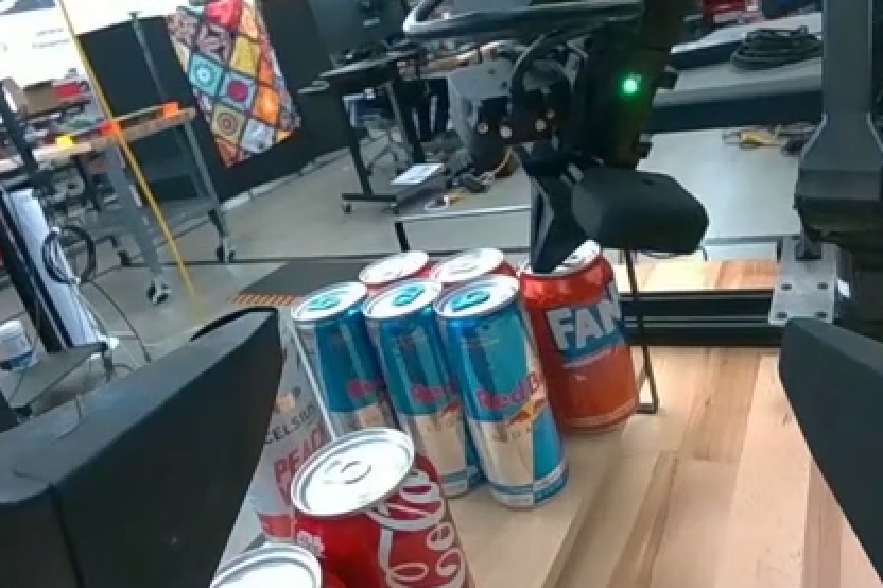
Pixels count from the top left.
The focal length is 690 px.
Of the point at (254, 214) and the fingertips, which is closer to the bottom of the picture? The fingertips.
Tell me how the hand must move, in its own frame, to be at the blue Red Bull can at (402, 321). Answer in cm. 5.2 cm to the left, then 13.6 cm down, then 26.4 cm forward.
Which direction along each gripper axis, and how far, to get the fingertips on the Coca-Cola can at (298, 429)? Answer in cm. 10.9 cm to the left, then 18.6 cm down, then 22.9 cm forward.
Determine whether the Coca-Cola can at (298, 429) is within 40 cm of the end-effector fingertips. Yes.
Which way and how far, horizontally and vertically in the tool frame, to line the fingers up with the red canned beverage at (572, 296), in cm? 5.2 cm to the right, then 13.4 cm down.
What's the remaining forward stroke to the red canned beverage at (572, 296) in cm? Around 29.4 cm.
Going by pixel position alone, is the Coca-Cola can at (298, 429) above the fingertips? No.
